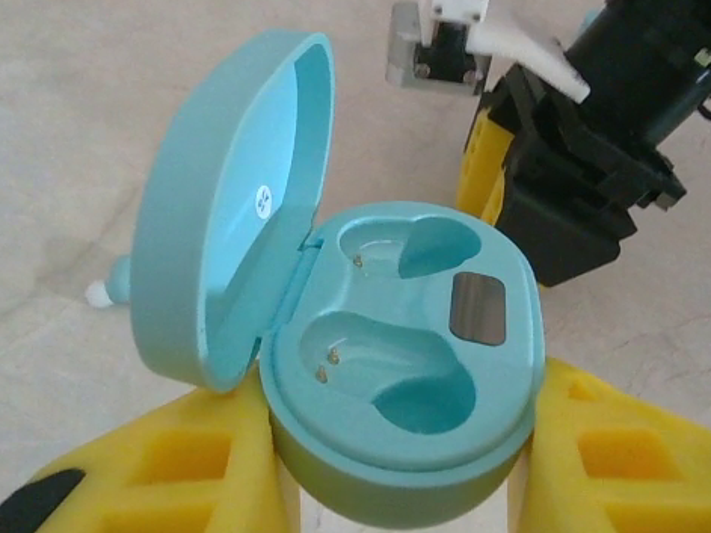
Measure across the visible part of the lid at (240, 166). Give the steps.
True span: about 4.9 cm
Endpoints: (174, 378), (283, 31)
Span in pixels = sqrt((283 - 174)^2 + (378 - 31)^2) = 364 px
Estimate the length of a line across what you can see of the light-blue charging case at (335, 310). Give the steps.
True span: about 5.5 cm
Endpoints: (170, 128), (496, 487)
Span in pixels = sqrt((496 - 170)^2 + (487 - 128)^2) = 485 px
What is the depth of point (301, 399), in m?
0.07
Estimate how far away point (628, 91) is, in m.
0.23
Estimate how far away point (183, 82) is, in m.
0.34
